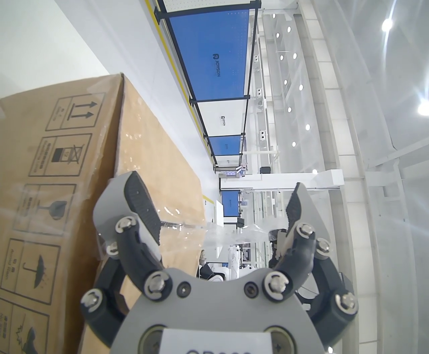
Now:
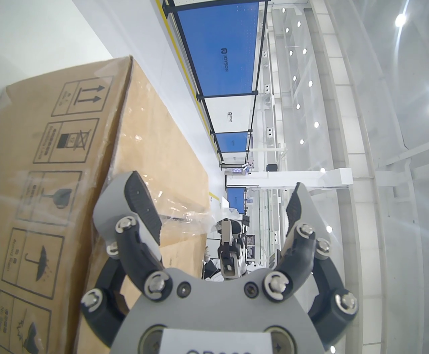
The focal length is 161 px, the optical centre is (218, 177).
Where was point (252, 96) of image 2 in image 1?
[245, 100]
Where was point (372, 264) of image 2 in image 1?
[366, 263]
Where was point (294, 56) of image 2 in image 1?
[284, 60]
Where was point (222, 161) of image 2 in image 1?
[215, 164]
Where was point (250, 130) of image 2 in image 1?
[243, 133]
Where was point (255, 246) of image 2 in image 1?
[251, 248]
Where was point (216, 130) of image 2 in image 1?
[209, 134]
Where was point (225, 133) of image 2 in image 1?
[219, 136]
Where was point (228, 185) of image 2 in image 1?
[222, 188]
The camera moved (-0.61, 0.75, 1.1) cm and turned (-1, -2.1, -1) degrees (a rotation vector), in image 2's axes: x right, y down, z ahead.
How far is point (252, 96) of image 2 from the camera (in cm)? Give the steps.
In image 1: (245, 100)
Lens distortion: small
Without the rotation = (245, 100) rotated by (1, 2.1, 1) degrees = (253, 97)
Disparity in x = 253 − 252 = 1 px, too small to triangulate
Depth by eye ≈ 294.8 cm
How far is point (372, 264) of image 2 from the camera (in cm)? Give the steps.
In image 1: (366, 263)
Lens distortion: too large to triangulate
Depth by eye ≈ 433.9 cm
